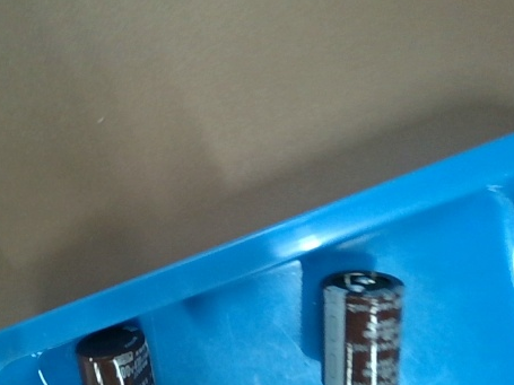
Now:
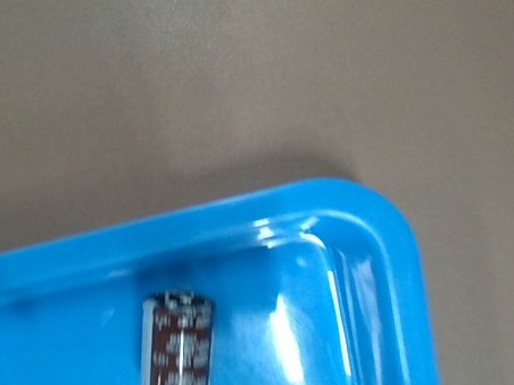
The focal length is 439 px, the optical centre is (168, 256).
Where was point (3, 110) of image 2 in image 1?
[134, 101]
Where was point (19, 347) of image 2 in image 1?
[177, 353]
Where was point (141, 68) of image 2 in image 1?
[287, 30]
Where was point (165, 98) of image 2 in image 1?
[317, 61]
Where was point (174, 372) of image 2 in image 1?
[370, 357]
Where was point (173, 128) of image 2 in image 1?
[328, 94]
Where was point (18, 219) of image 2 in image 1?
[162, 220]
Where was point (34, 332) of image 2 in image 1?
[192, 336]
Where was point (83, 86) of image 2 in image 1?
[221, 61]
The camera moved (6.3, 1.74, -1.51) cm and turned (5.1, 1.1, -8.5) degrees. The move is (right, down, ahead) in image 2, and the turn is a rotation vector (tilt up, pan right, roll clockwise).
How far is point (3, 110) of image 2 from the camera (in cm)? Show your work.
Same point in image 1: (134, 101)
Lens distortion: small
Without the rotation = (134, 101) rotated by (-5.1, -1.1, 8.5) degrees = (146, 140)
Parallax in x = 146 - 3 = 143 px
Pixels from centre = 146 - 168 = -22 px
Depth = (focal length * move right - pixels from centre * move ahead) / parallax = (439 * 6.3 - (-22) * (-1.51)) / 143 = (2765.7 - 33.22) / 143 = 2732.48 / 143 = 19.1 cm
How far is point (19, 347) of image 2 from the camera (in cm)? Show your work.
Same point in image 1: (177, 353)
Lens distortion: small
Without the rotation = (177, 353) rotated by (-5.1, -1.1, 8.5) degrees = (151, 394)
Parallax in x = 151 - 19 = 132 px
Pixels from centre = 151 - 168 = -17 px
Depth = (focal length * move right - pixels from centre * move ahead) / parallax = (439 * 6.3 - (-17) * (-1.51)) / 132 = (2765.7 - 25.67) / 132 = 2740.03 / 132 = 20.8 cm
